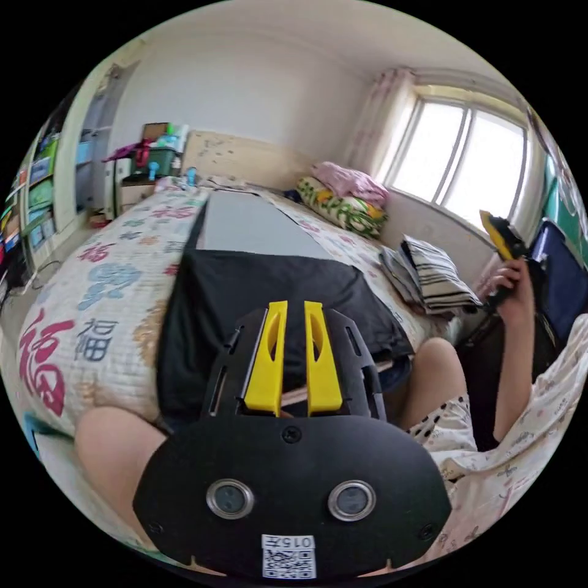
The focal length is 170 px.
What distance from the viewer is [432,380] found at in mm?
419

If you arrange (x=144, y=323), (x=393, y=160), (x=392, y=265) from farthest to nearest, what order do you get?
(x=393, y=160), (x=392, y=265), (x=144, y=323)

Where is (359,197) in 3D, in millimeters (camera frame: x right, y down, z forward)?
(692, -1150, 1661)

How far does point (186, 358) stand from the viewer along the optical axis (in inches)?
9.55

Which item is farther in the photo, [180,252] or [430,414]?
[180,252]

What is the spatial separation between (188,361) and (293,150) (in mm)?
3113

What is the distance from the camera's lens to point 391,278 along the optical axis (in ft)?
2.869

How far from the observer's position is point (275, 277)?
1.565 ft

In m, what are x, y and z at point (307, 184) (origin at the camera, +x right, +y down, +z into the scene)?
(0.144, -1.604, 2.080)

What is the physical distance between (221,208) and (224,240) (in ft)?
1.754

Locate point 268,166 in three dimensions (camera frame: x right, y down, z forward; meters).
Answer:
(-0.445, -2.074, 2.177)

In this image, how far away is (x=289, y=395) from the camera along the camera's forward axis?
28.8cm

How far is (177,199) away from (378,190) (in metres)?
2.054

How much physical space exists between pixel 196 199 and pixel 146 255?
946 mm

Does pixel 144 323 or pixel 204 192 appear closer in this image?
pixel 144 323

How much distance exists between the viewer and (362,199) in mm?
1693

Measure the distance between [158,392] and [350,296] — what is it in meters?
0.525

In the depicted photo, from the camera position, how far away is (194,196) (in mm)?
1141

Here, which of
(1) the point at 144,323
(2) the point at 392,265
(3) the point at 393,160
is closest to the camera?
(1) the point at 144,323

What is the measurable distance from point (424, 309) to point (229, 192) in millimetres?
2015

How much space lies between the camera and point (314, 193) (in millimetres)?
1956

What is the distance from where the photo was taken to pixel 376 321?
475mm
